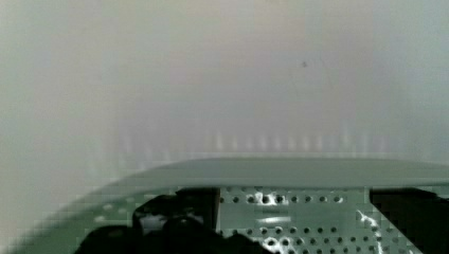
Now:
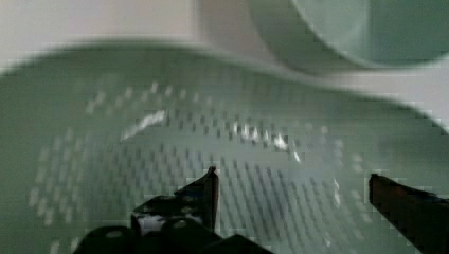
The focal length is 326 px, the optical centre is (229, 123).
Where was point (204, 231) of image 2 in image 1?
on the gripper
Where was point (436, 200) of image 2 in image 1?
on the gripper
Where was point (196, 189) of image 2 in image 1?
on the gripper
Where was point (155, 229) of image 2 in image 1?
on the gripper
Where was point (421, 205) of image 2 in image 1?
on the gripper
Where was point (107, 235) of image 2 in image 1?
on the gripper
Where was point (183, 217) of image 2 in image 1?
on the gripper
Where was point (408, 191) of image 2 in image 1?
on the gripper
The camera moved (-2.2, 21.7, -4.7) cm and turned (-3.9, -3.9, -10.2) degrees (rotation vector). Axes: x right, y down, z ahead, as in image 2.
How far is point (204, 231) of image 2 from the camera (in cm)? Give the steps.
In image 1: it moves with the camera, so can't triangulate
Depth by eye ~ 9.9 cm
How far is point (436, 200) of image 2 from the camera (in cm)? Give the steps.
In image 1: it moves with the camera, so can't triangulate
Depth by eye ~ 12.8 cm
